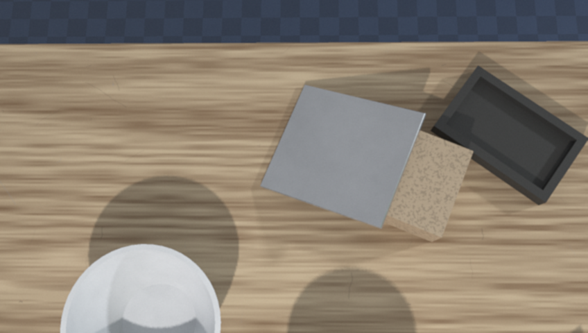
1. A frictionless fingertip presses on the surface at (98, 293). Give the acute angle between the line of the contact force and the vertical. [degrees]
65
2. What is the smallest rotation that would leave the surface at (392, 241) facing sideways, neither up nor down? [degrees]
90
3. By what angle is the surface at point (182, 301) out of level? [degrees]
0
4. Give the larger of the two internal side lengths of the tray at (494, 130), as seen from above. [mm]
104
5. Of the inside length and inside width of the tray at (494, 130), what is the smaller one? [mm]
58
